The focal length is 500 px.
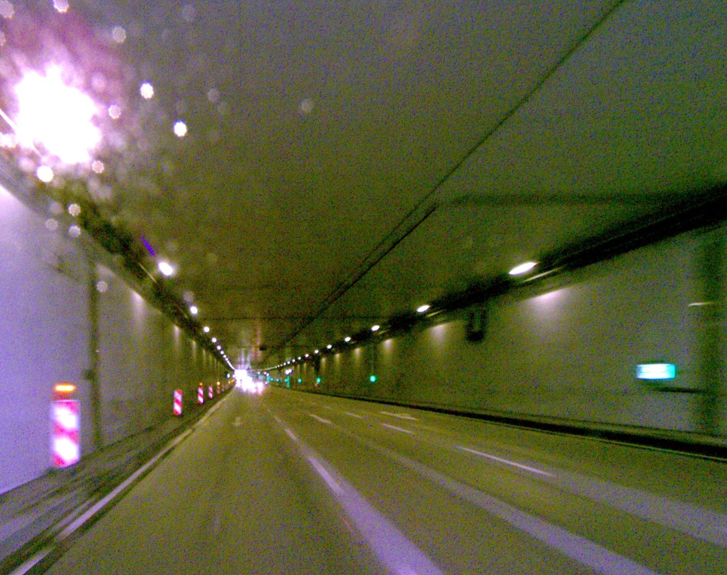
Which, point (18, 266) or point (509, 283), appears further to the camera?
point (509, 283)

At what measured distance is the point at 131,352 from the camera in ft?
41.2

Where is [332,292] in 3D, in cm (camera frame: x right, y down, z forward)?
(-139, 18, 2071)

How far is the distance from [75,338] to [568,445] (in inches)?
392

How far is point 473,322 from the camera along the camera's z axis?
21.5m

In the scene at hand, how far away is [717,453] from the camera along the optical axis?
9.70 m

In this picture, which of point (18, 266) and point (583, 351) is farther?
point (583, 351)

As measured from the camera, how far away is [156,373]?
15.9 m

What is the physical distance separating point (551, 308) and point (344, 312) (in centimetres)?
1219

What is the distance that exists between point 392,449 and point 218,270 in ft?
25.2

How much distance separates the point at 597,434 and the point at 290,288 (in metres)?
11.0

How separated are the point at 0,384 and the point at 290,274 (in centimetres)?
1142

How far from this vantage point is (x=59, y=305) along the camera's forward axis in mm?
7671

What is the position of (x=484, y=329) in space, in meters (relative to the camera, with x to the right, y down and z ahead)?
(4.47, 1.74, 21.02)

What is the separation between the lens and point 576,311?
625 inches

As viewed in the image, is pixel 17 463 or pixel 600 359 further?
pixel 600 359

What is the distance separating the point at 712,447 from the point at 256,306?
658 inches

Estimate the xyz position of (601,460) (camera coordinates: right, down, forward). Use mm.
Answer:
(3800, 2890, 8884)

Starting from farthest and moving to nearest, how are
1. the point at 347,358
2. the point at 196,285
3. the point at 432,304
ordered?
the point at 347,358, the point at 432,304, the point at 196,285

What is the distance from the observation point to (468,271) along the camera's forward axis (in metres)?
18.6

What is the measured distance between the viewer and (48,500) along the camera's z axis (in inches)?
218

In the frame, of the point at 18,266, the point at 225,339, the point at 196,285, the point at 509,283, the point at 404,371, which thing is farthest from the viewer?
the point at 225,339

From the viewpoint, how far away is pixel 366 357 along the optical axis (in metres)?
38.9
